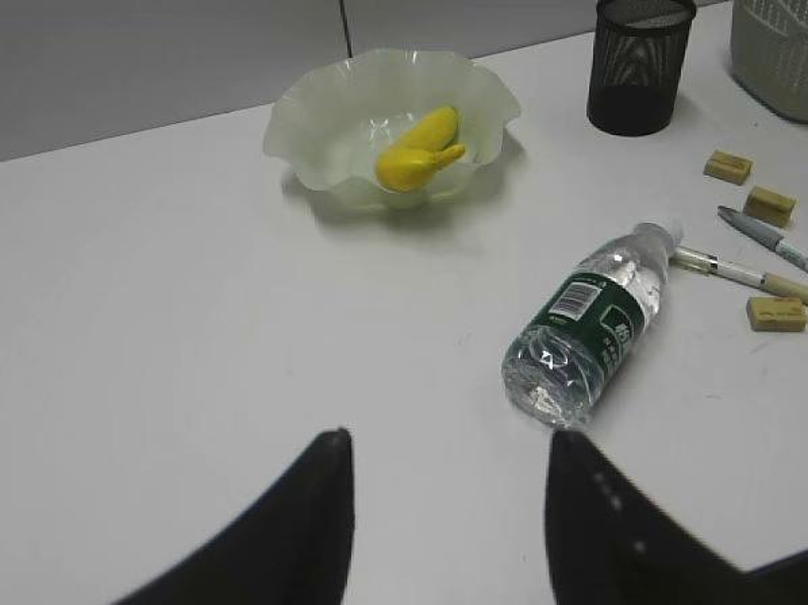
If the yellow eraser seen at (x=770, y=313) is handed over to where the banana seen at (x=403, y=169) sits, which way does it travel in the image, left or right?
left
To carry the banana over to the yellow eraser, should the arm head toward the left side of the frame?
no
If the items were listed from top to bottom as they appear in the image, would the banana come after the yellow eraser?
no
